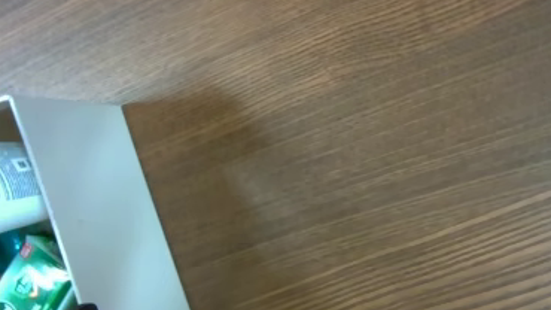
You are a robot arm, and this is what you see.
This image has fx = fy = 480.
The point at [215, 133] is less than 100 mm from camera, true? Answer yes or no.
No
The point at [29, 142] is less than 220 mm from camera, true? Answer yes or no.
No
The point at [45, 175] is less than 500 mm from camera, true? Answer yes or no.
Yes
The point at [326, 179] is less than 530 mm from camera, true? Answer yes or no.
Yes
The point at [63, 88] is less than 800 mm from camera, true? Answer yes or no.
Yes
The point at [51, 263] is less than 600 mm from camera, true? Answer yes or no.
Yes
